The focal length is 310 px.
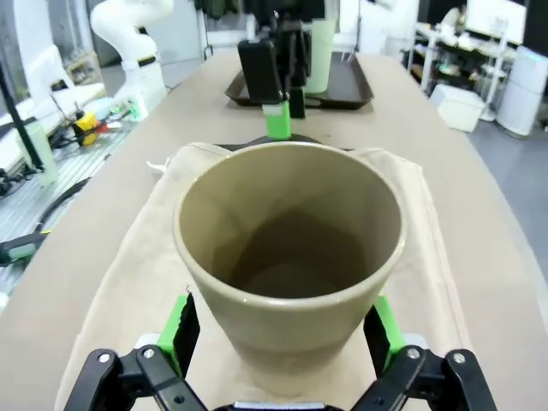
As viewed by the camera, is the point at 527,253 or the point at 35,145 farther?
the point at 527,253

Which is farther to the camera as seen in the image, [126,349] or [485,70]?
[485,70]

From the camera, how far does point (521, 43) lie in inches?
81.27

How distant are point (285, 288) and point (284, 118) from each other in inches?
7.13

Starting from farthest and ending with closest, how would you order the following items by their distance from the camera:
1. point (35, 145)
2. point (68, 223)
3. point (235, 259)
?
point (35, 145) → point (68, 223) → point (235, 259)

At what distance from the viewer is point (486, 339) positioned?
0.221 m

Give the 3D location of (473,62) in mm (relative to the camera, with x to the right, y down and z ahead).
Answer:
(1906, -1468, 2352)

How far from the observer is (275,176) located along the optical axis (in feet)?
0.417

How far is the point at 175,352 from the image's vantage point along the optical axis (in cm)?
9.9

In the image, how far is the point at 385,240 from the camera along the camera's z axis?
105mm

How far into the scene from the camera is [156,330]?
23.5 centimetres

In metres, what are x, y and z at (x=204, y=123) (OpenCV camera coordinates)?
(-0.131, -0.159, 0.529)

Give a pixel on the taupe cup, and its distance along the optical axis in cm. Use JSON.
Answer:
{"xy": [286, 248], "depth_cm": 15.0}

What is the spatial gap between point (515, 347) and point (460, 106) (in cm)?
256.5

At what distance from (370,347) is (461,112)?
8.964ft

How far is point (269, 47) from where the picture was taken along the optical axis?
223mm

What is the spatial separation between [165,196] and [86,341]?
190mm

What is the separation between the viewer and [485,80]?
239.8 centimetres
